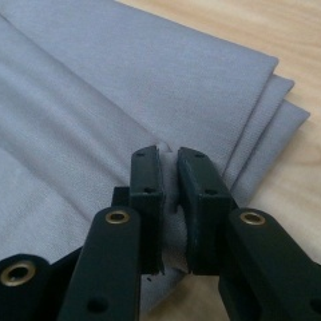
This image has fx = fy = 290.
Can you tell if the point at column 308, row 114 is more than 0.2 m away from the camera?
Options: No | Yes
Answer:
No
